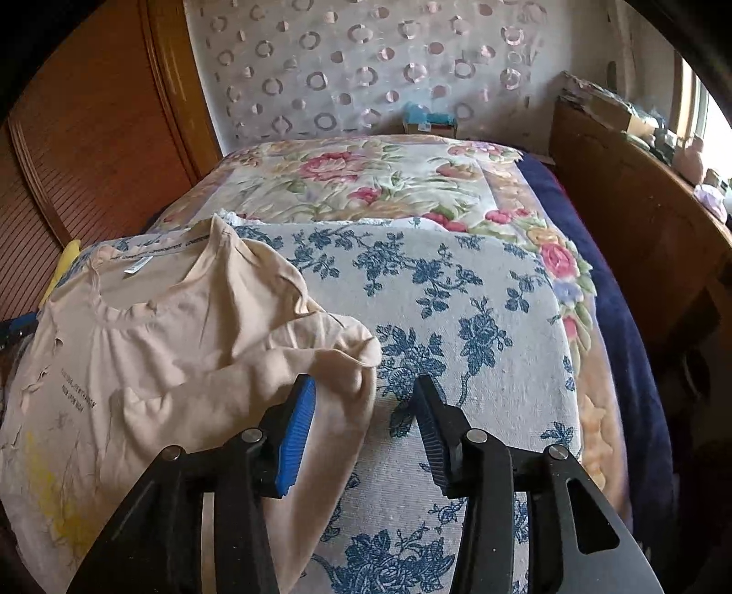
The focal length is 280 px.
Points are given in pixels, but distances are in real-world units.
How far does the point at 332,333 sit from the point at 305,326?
1.5 cm

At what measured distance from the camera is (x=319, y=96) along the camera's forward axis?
144.7 cm

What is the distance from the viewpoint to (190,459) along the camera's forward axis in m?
0.07

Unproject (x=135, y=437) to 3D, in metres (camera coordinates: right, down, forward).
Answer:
(-0.129, 0.070, 0.111)

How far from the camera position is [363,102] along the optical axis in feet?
4.79

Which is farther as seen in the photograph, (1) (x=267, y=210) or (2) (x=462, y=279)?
(1) (x=267, y=210)

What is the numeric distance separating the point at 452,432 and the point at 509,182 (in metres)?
0.96

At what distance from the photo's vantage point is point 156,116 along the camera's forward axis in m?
0.72

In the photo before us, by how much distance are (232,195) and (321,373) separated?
36.73 inches

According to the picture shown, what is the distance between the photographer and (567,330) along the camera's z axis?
429mm

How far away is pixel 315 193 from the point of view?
0.78 m

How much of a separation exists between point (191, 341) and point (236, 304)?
39mm

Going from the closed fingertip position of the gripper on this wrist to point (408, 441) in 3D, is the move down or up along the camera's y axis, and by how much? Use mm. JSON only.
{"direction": "down", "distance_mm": 24}

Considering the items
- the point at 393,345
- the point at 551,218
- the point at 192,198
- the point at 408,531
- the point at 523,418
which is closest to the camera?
the point at 408,531

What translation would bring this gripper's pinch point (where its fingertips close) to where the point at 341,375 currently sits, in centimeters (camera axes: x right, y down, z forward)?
(-1.2, -0.8, 0.1)

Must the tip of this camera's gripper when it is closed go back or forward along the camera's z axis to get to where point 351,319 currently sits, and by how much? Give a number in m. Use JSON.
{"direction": "forward", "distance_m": 0.027}

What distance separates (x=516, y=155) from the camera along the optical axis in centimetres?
93.4

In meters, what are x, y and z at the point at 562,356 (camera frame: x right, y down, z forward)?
(0.115, 0.025, 0.136)

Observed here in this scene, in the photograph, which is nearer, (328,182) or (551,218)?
(551,218)

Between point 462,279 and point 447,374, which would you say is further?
point 462,279

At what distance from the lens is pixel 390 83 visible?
134.0 cm

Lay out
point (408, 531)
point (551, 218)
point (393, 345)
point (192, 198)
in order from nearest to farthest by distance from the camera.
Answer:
point (408, 531)
point (393, 345)
point (551, 218)
point (192, 198)

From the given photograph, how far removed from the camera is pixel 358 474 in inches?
4.62

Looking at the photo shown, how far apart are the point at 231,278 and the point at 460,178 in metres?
0.84

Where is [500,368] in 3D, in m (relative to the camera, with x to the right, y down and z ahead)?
(0.074, 0.030, 0.140)

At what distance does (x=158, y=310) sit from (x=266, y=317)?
9.3 centimetres

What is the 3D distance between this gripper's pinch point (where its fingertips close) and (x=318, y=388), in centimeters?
2.2
